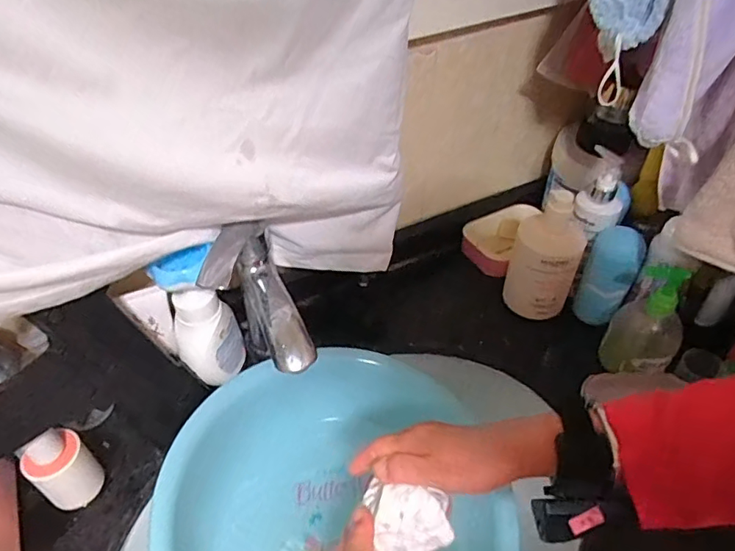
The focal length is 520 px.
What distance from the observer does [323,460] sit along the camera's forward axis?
0.625m

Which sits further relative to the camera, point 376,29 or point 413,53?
point 413,53

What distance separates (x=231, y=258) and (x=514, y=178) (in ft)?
1.453

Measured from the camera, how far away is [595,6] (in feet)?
1.481

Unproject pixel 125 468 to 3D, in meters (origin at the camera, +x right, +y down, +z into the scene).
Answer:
(-0.248, 0.197, 0.529)

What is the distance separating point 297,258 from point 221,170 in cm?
16.9

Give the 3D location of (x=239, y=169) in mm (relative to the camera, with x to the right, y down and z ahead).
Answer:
(-112, -94, 458)

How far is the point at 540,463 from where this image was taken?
0.384m

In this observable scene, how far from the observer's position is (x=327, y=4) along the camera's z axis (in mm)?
416

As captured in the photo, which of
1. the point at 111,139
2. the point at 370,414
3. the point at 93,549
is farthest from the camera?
the point at 370,414

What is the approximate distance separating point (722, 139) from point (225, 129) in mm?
442

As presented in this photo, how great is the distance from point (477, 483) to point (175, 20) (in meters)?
0.410

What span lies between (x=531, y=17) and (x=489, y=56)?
0.189 feet

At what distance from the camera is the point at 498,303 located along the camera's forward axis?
2.210ft

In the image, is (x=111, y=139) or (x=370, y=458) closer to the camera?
(x=111, y=139)

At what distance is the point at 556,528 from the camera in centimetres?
38.2

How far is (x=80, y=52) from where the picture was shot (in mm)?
369

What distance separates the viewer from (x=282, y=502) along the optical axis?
1.969 ft

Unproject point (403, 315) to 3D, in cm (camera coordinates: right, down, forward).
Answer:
(4.5, 5.1, 66.6)

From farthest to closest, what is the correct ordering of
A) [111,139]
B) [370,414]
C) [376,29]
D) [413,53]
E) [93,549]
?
[370,414], [413,53], [93,549], [376,29], [111,139]

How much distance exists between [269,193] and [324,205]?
2.53 inches

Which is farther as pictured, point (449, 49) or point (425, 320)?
point (425, 320)

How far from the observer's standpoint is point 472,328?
26.04 inches
